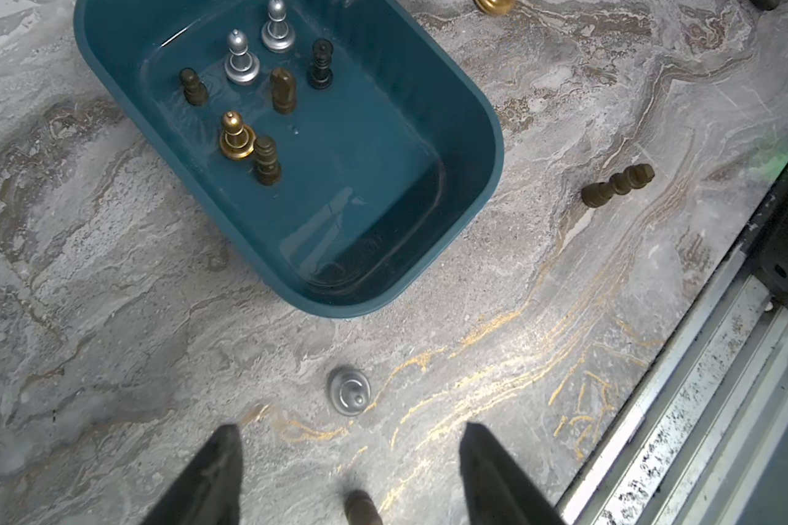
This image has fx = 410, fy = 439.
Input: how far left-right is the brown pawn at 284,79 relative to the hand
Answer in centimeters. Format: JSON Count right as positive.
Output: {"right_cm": -4.5}
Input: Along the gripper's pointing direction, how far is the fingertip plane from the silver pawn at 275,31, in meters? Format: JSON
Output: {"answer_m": 0.255}
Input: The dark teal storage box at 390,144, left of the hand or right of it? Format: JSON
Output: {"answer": "right"}
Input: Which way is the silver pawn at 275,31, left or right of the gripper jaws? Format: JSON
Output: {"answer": "left"}
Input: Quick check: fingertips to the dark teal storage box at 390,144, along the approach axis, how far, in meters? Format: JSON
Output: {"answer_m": 0.225}
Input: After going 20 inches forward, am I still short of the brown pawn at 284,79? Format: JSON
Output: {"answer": false}
